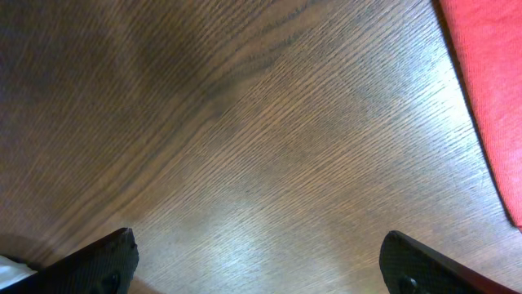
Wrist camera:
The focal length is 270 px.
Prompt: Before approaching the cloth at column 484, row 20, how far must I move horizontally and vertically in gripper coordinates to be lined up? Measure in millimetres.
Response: Shift 107 millimetres right and 73 millimetres up.

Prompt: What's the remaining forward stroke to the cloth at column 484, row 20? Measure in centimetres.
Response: 6.6 centimetres from the fingertips.

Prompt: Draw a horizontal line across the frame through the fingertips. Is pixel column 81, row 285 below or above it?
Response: In the frame, pixel column 81, row 285 is below the fingertips.

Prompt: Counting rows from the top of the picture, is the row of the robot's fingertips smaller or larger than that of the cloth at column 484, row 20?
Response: The row number is larger for the robot's fingertips.

